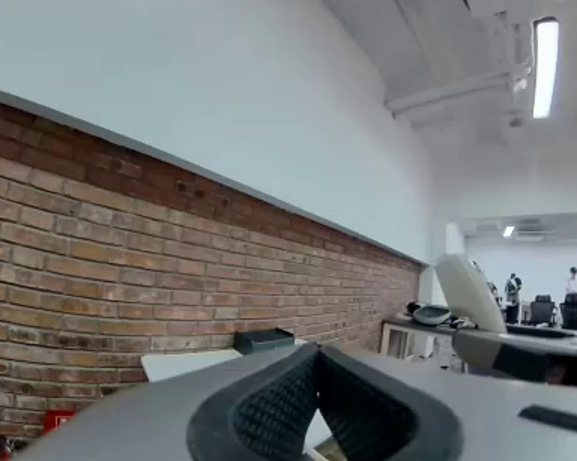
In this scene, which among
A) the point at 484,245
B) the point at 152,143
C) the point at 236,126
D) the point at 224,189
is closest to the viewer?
the point at 152,143

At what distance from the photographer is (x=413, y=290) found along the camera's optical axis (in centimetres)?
276.3

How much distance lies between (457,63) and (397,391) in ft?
9.26

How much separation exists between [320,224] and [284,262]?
0.38 meters

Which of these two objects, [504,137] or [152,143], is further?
[504,137]

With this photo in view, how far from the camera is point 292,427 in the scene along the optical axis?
3.08 inches

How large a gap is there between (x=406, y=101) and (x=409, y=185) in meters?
0.92

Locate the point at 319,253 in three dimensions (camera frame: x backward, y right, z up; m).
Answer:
(-1.390, 0.190, -0.141)

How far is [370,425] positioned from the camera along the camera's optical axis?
0.211 feet

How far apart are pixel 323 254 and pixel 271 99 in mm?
936

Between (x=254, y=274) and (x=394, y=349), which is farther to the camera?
(x=394, y=349)

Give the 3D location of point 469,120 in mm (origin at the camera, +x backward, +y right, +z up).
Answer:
(-2202, 2279, 1442)

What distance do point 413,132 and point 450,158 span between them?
1.07m

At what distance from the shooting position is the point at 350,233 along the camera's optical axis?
1.50 m

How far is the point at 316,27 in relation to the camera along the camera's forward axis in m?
1.26

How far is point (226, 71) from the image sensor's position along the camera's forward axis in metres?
0.81

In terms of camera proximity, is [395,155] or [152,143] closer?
[152,143]

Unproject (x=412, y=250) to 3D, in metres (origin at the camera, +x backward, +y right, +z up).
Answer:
(-2.281, 1.371, -0.219)

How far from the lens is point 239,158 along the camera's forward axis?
862 mm

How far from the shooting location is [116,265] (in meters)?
0.68

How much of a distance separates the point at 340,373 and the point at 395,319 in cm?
235.8

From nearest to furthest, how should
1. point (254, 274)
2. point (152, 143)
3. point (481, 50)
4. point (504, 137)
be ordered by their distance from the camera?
point (152, 143), point (254, 274), point (481, 50), point (504, 137)

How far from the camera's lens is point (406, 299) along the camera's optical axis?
251.4 centimetres
